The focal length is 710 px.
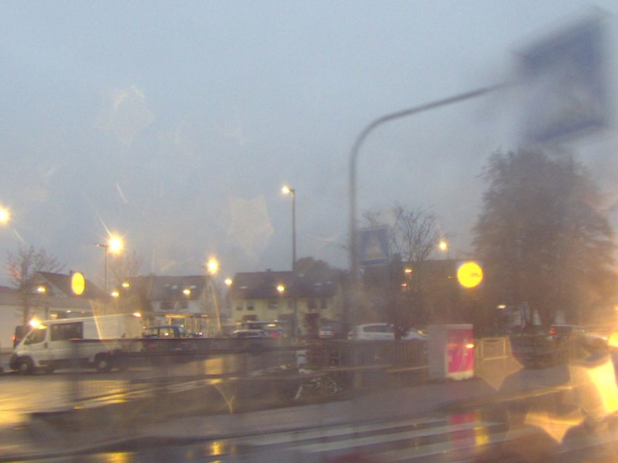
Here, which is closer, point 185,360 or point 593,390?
point 593,390

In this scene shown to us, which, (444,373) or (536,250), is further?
(444,373)

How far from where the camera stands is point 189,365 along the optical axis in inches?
583

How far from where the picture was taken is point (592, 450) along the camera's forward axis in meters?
7.65

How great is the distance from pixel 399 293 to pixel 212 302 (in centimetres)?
2694

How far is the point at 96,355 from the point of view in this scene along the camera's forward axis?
431 inches

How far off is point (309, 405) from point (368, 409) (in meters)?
1.20

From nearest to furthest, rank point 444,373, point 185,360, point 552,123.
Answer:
1. point 552,123
2. point 185,360
3. point 444,373

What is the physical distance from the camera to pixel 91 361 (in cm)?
1067

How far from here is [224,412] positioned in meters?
11.9

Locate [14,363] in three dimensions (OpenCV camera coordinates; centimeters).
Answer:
(-1193, 512, 2797)

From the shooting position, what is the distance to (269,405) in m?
12.9

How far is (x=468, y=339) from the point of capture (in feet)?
65.0

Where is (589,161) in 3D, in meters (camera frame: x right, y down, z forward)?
(1.94, -0.46, 5.18)

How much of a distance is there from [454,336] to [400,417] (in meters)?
8.39

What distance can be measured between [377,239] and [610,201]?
1011 cm

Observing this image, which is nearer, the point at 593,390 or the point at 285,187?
the point at 593,390

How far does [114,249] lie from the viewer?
1601 inches

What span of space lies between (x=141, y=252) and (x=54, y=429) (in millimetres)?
31713

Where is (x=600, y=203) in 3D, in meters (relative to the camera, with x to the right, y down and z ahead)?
(1.96, -0.17, 5.00)

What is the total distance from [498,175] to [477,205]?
0.26 metres

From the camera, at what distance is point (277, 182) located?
25466mm

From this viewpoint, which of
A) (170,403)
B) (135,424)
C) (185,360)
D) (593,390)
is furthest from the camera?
(185,360)
